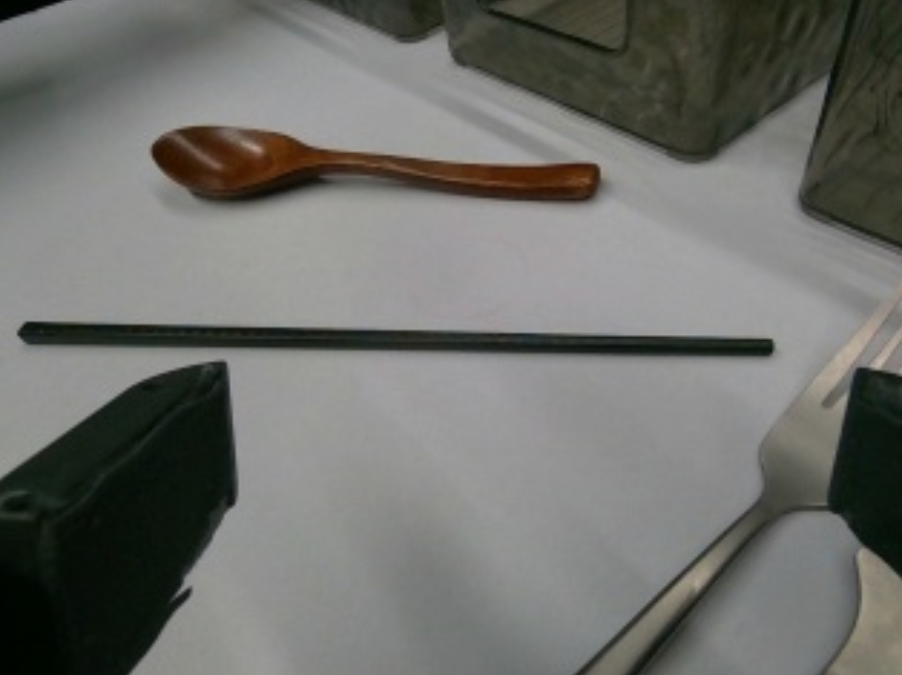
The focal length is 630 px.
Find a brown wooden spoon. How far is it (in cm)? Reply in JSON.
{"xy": [228, 162], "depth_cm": 24.5}
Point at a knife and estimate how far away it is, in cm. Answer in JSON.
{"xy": [897, 644], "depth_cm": 11.6}
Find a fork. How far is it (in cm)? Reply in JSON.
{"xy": [800, 443], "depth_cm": 14.6}
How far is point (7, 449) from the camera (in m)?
0.18
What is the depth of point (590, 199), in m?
0.22
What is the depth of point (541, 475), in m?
0.15
